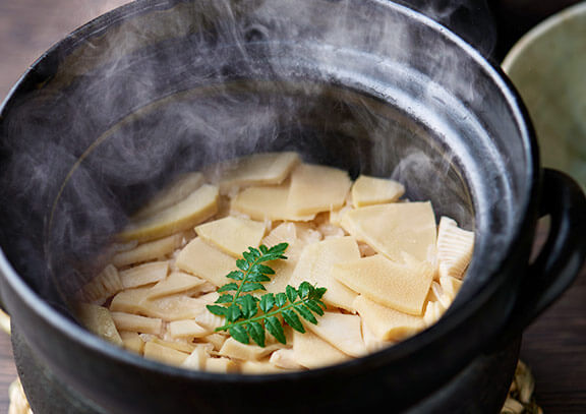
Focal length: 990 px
**Quick check: width of the leaf sprig? Reply in plain English.**
It's about 47 mm across.

**Depth estimate for the leaf sprig, please. Reply in plain English.**
The leaf sprig sits about 398 mm away.

